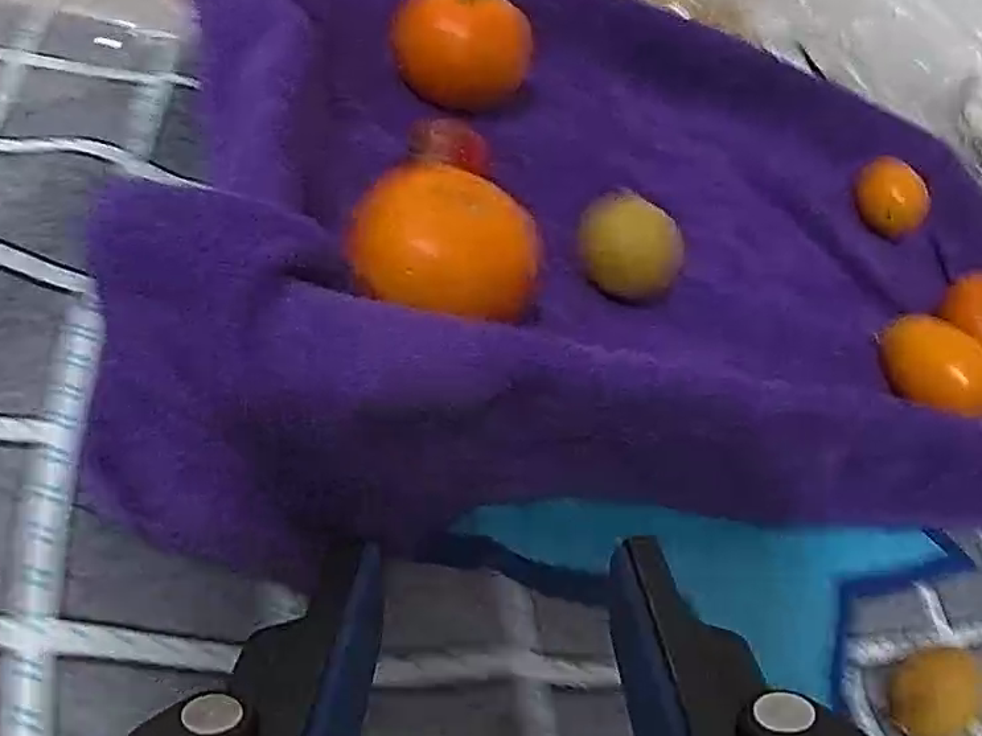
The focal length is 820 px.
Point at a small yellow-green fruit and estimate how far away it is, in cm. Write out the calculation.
Pixel: (629, 243)
Endpoints: (630, 193), (630, 301)
Size in pixels = 301 - 193 = 108 px
Actual size: about 2.8 cm
Distance = focal length * actual size / size in pixels = 820 * 2.8 / 108 = 21.3 cm
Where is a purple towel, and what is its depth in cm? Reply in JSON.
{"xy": [270, 411], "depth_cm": 11.9}
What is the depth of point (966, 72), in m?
0.439
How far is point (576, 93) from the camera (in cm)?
29.5
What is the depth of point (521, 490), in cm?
15.6
